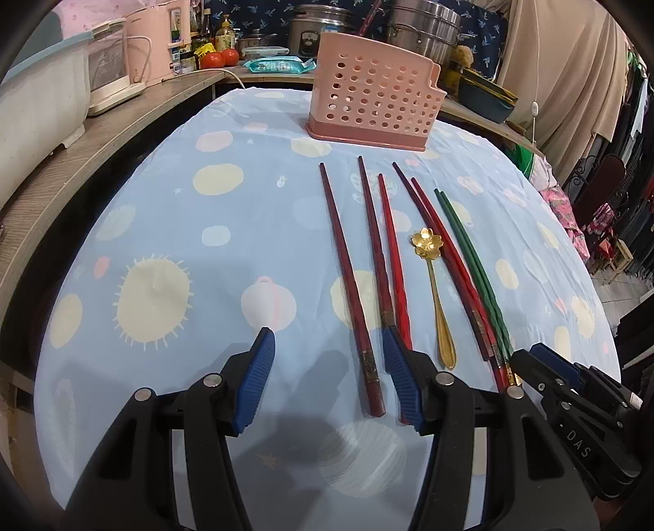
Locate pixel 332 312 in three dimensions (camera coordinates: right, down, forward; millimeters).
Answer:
(3, 30, 157)

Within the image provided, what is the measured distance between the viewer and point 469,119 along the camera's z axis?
57.4cm

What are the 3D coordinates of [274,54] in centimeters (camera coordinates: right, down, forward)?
(-16.9, -66.8, 57.8)

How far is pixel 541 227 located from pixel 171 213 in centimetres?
47.4

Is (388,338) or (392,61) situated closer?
(388,338)

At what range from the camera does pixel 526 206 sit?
30.8 cm

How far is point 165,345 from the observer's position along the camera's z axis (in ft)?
0.403

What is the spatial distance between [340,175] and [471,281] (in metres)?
0.163

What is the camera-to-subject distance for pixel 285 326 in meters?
0.145

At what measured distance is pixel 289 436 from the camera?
0.351ft

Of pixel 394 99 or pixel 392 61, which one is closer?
pixel 392 61

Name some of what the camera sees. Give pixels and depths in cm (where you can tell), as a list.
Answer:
- white tub (41, 90)
- pink perforated utensil basket (374, 108): 27.3 cm
- wooden counter (102, 135)
- pink kettle (151, 44)
- gold flower spoon (433, 286): 18.1 cm

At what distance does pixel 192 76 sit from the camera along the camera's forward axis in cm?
41.8

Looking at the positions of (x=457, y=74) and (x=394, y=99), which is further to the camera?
(x=457, y=74)

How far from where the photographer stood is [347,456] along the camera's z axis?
104 millimetres

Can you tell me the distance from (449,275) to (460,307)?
1.18 inches

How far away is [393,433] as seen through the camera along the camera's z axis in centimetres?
11.4

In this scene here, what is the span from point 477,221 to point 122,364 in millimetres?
346
